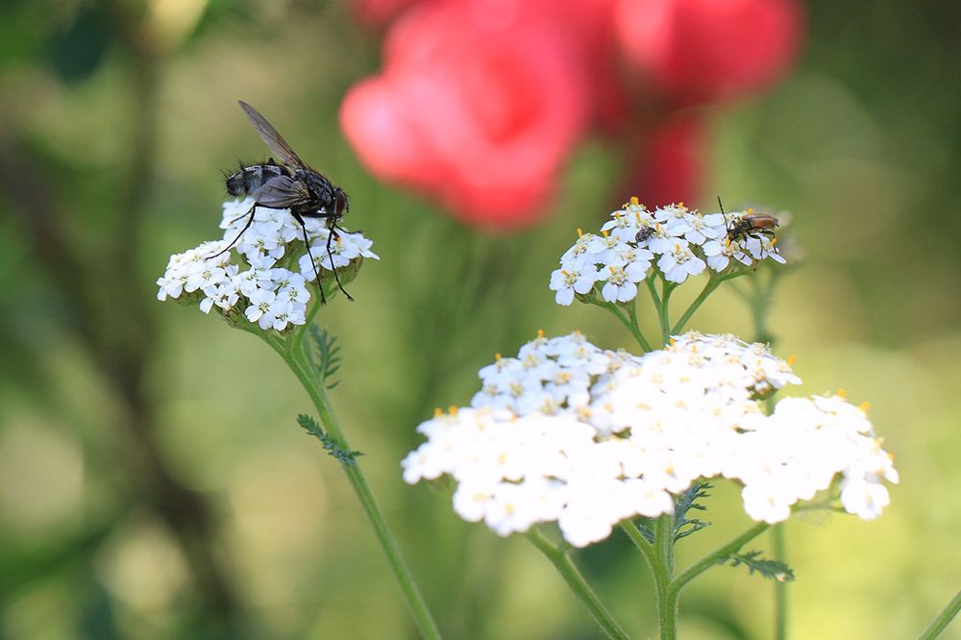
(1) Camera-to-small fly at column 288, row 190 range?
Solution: about 12.8 cm
